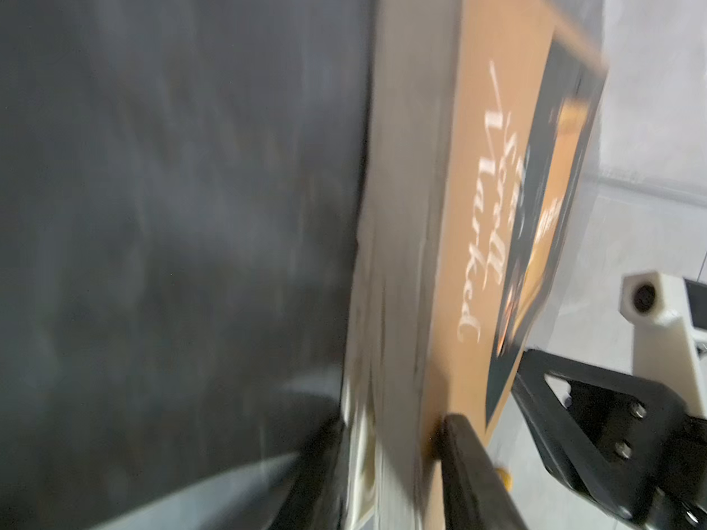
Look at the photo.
Question: i need the depth for point (93,351)
Answer: That's 5 centimetres.

Question: i need the depth for point (27,400)
Answer: Approximately 4 centimetres.

Question: Tell which is farther away: point (702,485) or point (344,152).
Answer: Point (702,485) is more distant.

Question: Depth order question: does point (630,400) come after point (514,329) going away from the camera? (yes/no)
Answer: Yes.

Question: distance camera point (619,136)
Answer: The depth is 47 centimetres.

Question: How far is point (514,329) located from point (27,400)?
Answer: The distance is about 17 centimetres.

